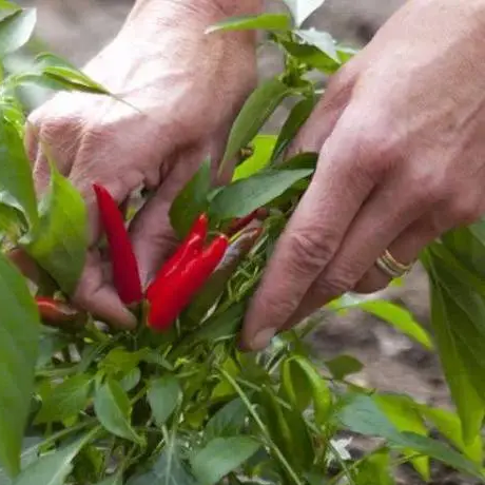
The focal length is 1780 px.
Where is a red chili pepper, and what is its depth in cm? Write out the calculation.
Location: (119, 248)
Opposite edges: (101, 186), (134, 302)
Apparent span = sqrt((134 - 101)^2 + (302 - 186)^2) = 121 px
Physical span: about 5.3 cm
Depth = focal length * physical span / apparent span = 1780 * 5.3 / 121 = 78.0 cm
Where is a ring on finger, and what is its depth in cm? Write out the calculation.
Location: (392, 265)
Opposite edges: (377, 258), (408, 271)
Apparent span = sqrt((408 - 377)^2 + (271 - 258)^2) = 34 px
Physical span: about 1.5 cm
Depth = focal length * physical span / apparent span = 1780 * 1.5 / 34 = 78.5 cm
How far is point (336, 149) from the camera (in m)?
0.770
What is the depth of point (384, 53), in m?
0.787
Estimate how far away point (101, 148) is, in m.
0.792
